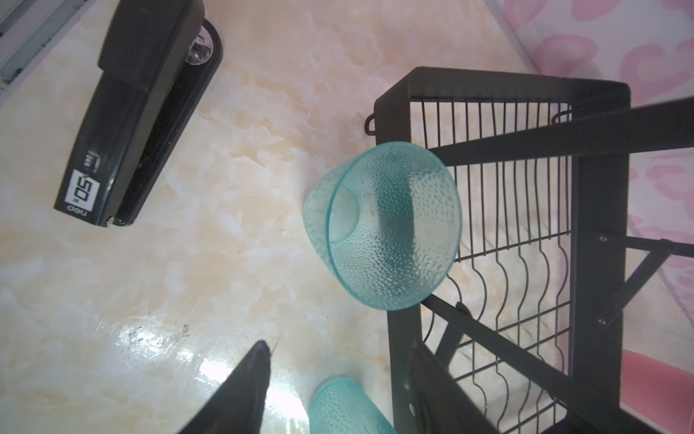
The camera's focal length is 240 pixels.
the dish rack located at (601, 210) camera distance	285 mm.
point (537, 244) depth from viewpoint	297 mm.
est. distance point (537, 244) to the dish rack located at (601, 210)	77 mm.
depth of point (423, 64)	250 mm.
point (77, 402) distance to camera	177 mm.
